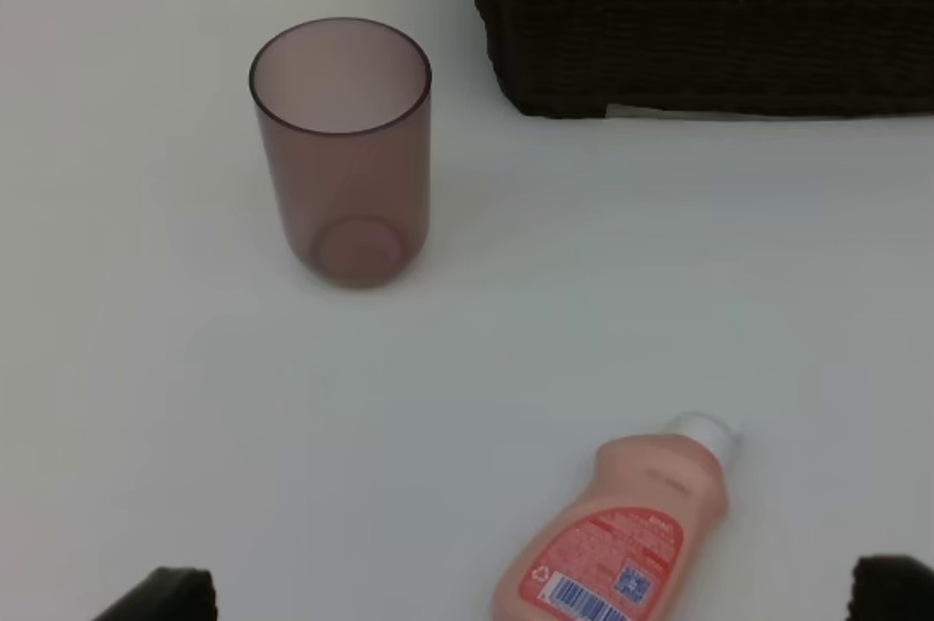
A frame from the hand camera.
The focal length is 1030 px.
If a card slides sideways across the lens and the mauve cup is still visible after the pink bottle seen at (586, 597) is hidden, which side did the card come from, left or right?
right
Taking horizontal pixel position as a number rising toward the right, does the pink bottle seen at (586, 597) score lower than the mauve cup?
no
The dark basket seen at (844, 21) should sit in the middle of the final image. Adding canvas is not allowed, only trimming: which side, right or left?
left
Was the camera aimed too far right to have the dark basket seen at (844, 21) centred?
no
